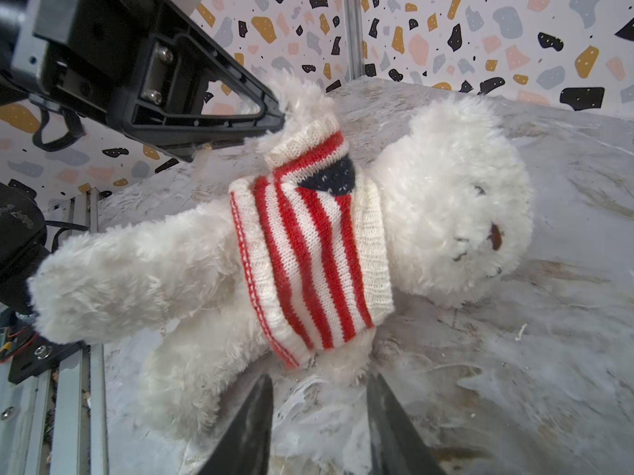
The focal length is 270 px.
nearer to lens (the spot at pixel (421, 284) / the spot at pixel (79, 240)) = the spot at pixel (79, 240)
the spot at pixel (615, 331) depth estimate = 20.0 cm
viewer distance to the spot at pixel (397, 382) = 20.6 cm
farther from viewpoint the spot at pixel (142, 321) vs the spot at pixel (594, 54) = the spot at pixel (594, 54)
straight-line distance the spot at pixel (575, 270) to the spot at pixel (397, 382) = 19.0 cm
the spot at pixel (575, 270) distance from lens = 23.8 cm
